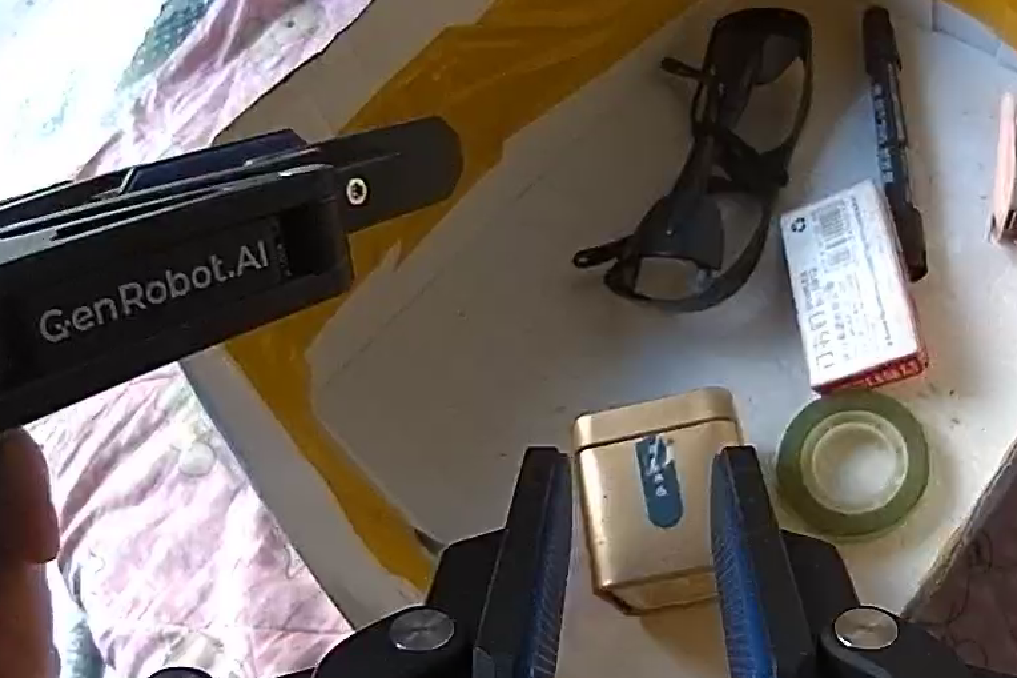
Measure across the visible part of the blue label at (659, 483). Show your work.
Real size ≈ 2.7 cm
Endpoints: (651, 433), (668, 529)
Apparent size = √((668 − 651)² + (529 − 433)²) = 97 px
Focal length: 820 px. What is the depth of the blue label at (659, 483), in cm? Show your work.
Distance = focal length × real size ÷ apparent size = 820 × 2.7 ÷ 97 = 22.8 cm
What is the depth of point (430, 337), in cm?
31.2
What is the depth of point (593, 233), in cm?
32.3
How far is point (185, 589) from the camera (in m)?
0.274
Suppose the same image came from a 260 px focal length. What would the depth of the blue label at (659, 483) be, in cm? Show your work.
Distance = focal length × real size ÷ apparent size = 260 × 2.7 ÷ 97 = 7.2 cm
